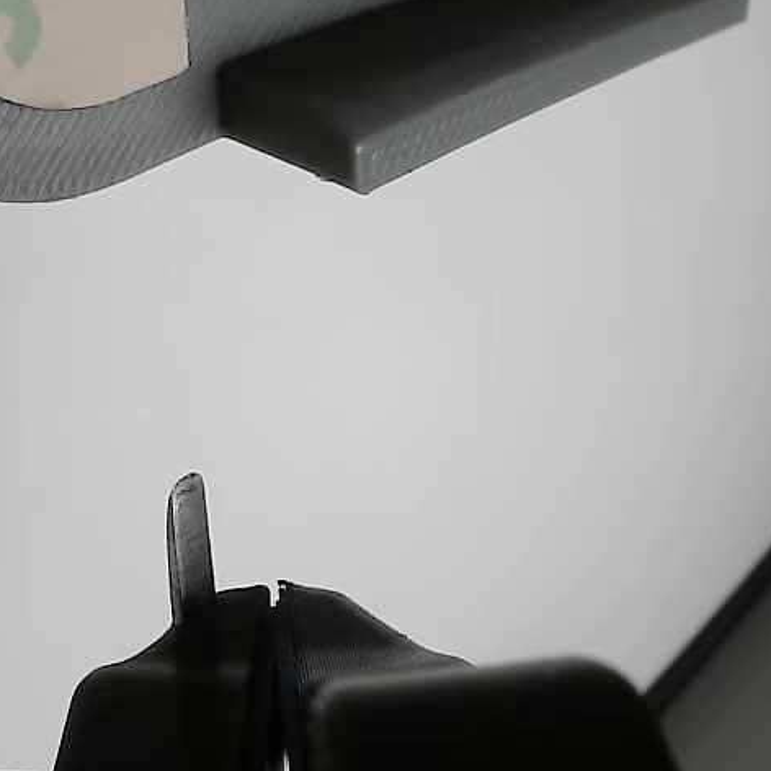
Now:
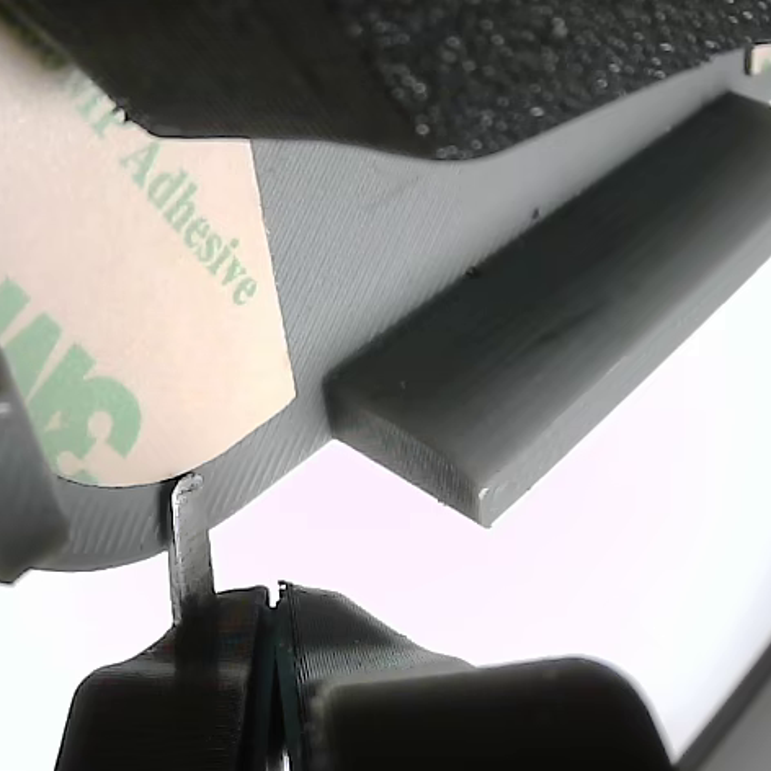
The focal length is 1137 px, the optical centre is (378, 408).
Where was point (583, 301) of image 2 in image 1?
[475, 36]
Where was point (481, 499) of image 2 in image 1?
[357, 154]
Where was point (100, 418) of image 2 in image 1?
[2, 21]
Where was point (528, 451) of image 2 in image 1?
[409, 126]
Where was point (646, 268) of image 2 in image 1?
[539, 25]
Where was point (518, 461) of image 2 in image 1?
[398, 131]
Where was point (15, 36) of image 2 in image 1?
out of view
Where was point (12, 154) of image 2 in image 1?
out of view
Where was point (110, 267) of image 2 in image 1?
out of view
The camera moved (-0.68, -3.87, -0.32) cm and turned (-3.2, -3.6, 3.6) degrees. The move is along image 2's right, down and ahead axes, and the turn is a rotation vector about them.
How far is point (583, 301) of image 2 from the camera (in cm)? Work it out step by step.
Same point in image 1: (475, 36)
Lens distortion: too large to triangulate
Depth by eye ≈ 12.4 cm
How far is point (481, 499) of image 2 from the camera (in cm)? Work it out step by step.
Same point in image 1: (357, 154)
Lens distortion: small
Without the rotation = (357, 154) rotated by (3.2, 3.6, -3.6) degrees = (410, 86)
Disparity in y = 86 − 499 = -413 px
Pixels from centre = 86 − 408 = -322 px
Depth = (focal length × move down − pixels from centre × move ahead) / disparity = (1137 × (-3.87) − (-322) × (-0.32)) / (-413) = (-4400.19 − 103.04) / (-413) = -4503.23 / (-413) = 10.9 cm
